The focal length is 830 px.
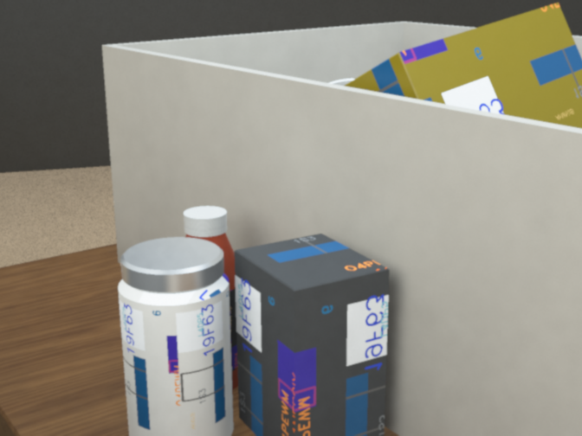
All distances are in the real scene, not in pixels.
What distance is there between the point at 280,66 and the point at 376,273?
465mm

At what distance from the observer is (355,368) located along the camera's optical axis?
0.505 metres

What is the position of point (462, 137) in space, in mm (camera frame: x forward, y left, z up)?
(455, -94, 44)

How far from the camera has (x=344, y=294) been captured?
486mm

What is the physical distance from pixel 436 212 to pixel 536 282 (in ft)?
0.243

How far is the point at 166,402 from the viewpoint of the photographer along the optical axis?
501 millimetres

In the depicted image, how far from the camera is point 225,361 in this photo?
0.515 m

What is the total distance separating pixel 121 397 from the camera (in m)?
0.595

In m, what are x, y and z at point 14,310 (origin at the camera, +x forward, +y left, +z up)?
(0.740, 0.246, -0.083)

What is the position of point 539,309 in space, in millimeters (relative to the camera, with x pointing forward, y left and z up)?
(436, -130, -48)

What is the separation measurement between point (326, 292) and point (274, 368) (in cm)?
6.2

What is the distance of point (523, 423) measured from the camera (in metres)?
0.460

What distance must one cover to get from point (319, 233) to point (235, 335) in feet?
0.317

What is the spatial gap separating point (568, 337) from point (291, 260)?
169 mm

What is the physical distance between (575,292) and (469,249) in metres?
0.068

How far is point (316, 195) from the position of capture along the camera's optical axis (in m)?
0.569

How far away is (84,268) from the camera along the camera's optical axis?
0.839 meters

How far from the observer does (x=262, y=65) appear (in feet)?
2.937
